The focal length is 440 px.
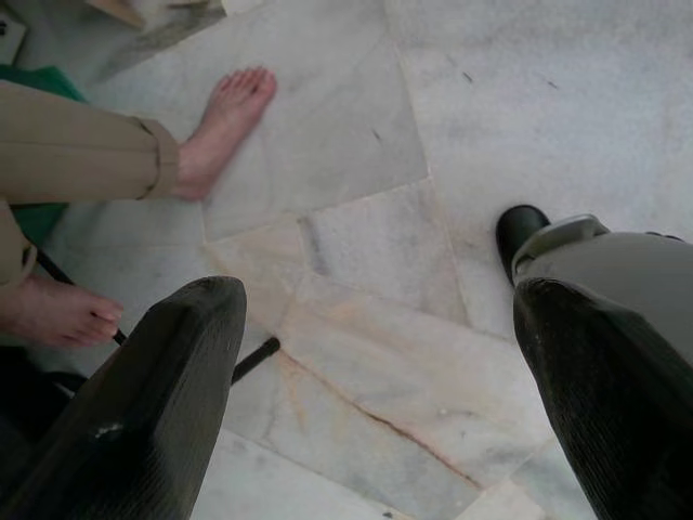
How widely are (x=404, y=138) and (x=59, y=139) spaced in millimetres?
428

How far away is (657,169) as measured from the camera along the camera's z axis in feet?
1.801

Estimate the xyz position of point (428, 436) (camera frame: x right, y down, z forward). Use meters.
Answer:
(0.118, 0.267, 0.665)

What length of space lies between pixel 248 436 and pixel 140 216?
0.441 metres

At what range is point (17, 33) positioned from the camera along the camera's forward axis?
847 mm

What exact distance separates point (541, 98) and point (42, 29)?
2.936 ft

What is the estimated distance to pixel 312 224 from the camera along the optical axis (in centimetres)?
69.0

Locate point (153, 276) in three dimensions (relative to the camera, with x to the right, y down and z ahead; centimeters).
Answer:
(-36.4, 3.2, 81.2)

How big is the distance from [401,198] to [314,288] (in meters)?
0.196

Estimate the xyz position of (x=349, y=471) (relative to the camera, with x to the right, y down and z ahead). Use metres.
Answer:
(-0.002, 0.341, 0.705)

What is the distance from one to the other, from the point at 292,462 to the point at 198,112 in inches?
24.02

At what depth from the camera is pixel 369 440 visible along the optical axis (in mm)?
689

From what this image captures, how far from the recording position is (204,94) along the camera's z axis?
28.72 inches

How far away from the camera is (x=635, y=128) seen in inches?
21.69

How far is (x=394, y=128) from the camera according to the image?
2.088 feet

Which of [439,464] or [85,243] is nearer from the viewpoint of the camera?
[439,464]

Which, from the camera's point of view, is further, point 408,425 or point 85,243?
point 85,243

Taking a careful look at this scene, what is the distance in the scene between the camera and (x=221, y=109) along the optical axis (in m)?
0.677

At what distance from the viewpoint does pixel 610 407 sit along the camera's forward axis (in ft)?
0.221

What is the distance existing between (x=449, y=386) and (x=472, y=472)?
5.35 inches

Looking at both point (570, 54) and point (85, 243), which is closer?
point (570, 54)
